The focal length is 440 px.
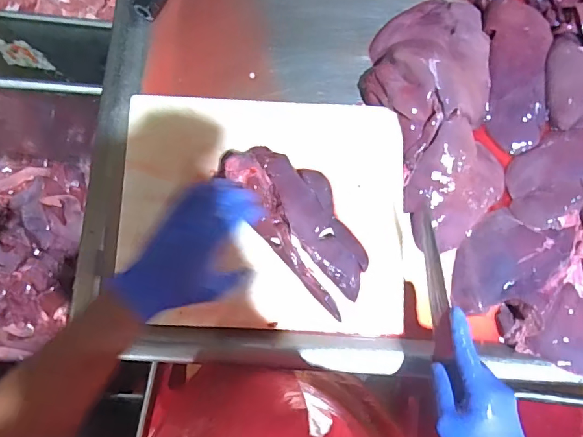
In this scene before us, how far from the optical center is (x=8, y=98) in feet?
3.73

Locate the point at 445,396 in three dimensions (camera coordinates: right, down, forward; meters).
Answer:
(0.162, 0.187, 0.462)

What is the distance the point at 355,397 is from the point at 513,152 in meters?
0.43

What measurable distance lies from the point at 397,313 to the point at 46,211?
0.98 meters

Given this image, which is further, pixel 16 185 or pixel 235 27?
pixel 16 185

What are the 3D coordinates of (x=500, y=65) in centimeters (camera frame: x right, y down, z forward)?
(29.5, -21.6, 62.1)

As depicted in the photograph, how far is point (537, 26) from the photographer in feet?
2.04

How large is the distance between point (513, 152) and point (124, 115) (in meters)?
0.55

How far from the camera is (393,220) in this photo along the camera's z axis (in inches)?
22.79

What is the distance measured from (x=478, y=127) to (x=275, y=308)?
0.38 meters

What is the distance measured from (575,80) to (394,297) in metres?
0.40

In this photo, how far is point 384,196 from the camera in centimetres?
58.6

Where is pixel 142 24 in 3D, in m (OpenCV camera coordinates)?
(-0.212, -0.275, 0.624)

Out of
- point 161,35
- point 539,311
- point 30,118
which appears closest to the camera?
point 539,311

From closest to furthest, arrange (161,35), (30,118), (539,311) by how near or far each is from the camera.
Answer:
(539,311), (161,35), (30,118)

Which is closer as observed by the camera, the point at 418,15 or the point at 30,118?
the point at 418,15

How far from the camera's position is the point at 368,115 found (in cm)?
59.7

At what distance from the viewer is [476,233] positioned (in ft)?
1.96

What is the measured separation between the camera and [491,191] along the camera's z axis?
59.8cm

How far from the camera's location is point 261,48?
648 millimetres

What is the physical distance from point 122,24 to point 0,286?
2.807 feet

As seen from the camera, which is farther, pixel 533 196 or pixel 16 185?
pixel 16 185

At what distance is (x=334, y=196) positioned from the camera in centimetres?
58.3
